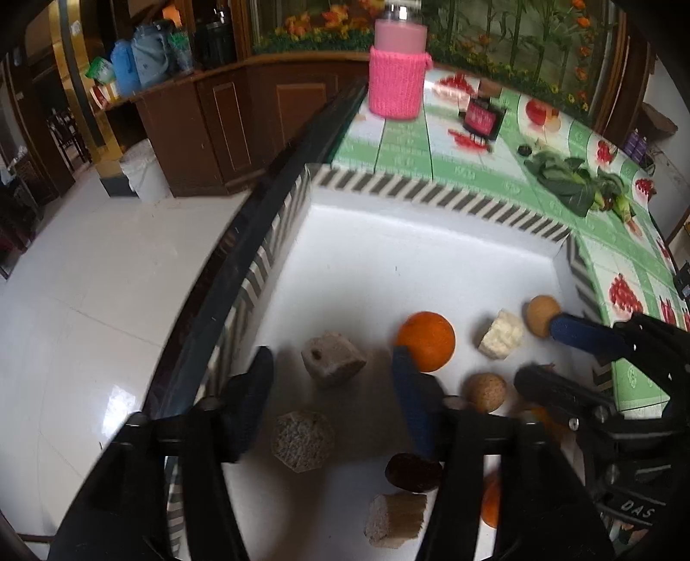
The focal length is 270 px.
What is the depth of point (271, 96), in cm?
100.5
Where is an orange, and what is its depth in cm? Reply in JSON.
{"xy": [426, 341], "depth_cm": 11.8}
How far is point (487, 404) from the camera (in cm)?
10.7
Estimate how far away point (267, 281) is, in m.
0.147
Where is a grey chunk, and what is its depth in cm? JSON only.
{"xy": [333, 359], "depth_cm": 10.8}
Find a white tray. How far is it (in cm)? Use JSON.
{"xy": [388, 259], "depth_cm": 17.5}
